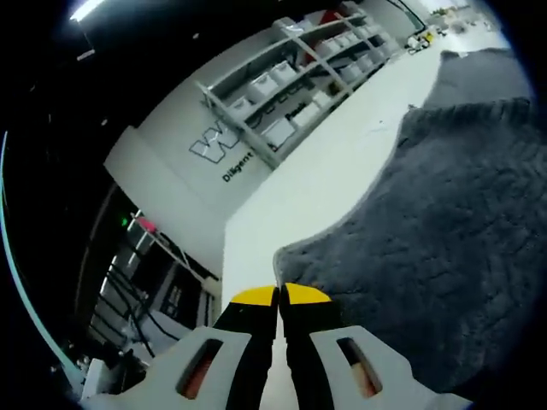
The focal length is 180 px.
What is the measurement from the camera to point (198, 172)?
2.331 metres

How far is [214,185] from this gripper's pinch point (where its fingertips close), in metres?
2.465

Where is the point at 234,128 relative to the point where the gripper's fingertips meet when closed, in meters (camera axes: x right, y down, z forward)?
(-0.593, -1.139, 2.258)

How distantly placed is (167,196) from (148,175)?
17.28 inches

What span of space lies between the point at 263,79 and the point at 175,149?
151.7 cm

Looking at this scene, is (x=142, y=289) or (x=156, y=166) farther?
(x=142, y=289)

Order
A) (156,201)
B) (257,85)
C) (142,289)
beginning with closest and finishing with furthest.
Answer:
1. (257,85)
2. (156,201)
3. (142,289)

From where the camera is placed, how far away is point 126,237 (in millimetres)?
2599

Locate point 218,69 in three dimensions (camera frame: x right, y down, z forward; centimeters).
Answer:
(-91.6, -213.7, 216.5)

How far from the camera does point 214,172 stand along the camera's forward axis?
2.390 metres

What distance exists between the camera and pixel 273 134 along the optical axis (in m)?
2.174

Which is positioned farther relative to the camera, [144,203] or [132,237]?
[132,237]

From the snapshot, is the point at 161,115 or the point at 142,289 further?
the point at 142,289

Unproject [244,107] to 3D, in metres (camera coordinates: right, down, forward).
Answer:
(-0.373, -1.159, 1.909)

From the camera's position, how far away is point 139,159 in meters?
2.040

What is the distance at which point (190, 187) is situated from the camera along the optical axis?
232.3 cm

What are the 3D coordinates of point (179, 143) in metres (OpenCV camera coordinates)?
(-1.364, -0.871, 2.196)

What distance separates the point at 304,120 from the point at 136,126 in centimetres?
255.3

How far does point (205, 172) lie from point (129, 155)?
1.317m

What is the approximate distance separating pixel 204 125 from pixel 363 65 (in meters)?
3.070

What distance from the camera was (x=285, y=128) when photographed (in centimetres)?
220.8

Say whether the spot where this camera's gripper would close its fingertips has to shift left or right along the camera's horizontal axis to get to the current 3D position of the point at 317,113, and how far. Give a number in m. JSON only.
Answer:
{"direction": "right", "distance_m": 0.582}

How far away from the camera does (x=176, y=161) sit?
7.283ft

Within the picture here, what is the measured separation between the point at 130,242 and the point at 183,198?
70.20 inches

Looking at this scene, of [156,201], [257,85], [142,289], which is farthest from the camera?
[142,289]

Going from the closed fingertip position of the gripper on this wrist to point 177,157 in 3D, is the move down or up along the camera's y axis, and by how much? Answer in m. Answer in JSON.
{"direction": "up", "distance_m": 0.712}

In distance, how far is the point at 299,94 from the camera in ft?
8.426
